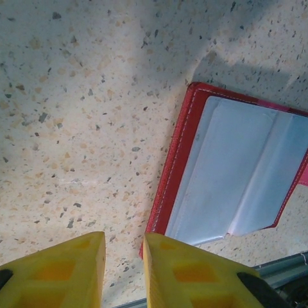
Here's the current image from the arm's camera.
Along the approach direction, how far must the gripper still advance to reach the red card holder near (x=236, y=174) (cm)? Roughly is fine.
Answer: Roughly 7 centimetres.
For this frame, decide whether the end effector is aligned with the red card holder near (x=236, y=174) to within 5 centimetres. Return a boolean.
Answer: False
